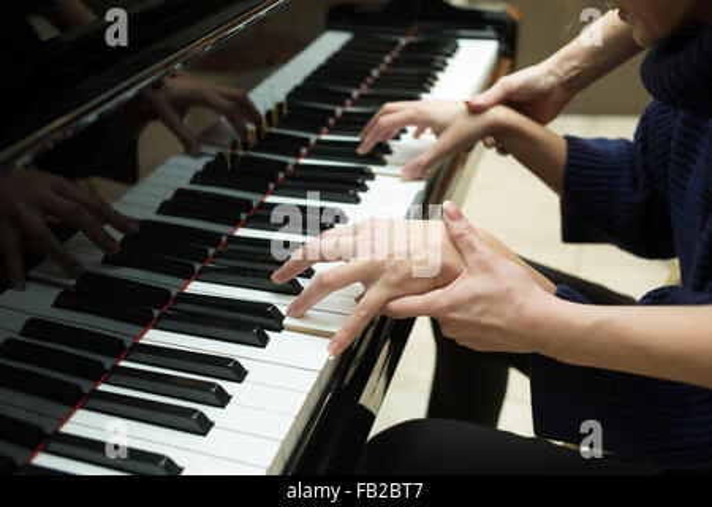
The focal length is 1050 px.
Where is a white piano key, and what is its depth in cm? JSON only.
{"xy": [190, 441], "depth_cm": 67.5}
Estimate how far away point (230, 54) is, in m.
0.926
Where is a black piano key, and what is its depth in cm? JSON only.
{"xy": [103, 458], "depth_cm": 66.0}
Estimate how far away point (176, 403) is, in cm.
70.0
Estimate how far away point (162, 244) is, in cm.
81.6
